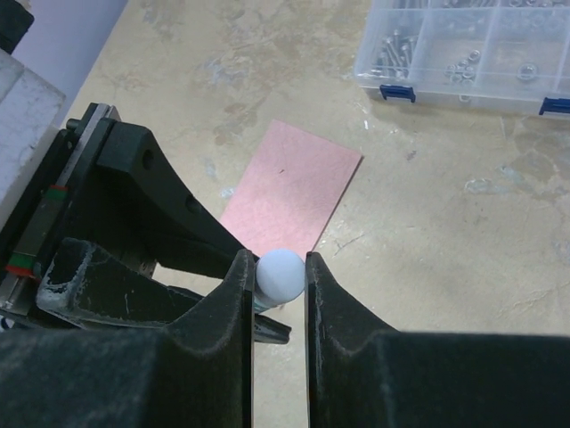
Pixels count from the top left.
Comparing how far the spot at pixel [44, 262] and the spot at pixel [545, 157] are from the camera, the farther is the spot at pixel [545, 157].
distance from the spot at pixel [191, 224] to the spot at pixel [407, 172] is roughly 9 in
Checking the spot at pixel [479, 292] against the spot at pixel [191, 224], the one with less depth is the spot at pixel [191, 224].
